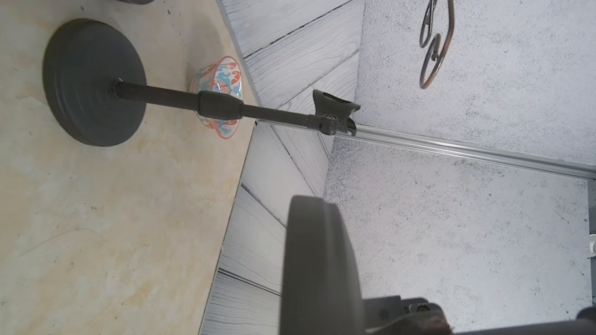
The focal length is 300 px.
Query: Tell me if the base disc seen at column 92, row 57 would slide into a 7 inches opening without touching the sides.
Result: yep
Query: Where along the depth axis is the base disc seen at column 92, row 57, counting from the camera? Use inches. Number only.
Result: 11.3
